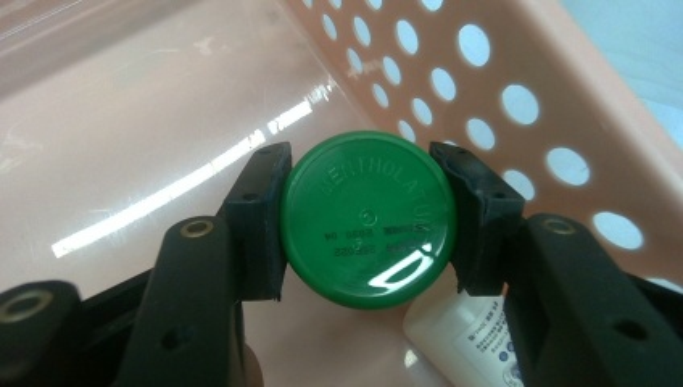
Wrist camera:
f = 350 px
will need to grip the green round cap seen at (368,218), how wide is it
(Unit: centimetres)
3.7 centimetres
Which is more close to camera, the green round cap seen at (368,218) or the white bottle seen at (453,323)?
the green round cap
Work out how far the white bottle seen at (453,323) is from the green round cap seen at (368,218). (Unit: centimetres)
4.8 centimetres
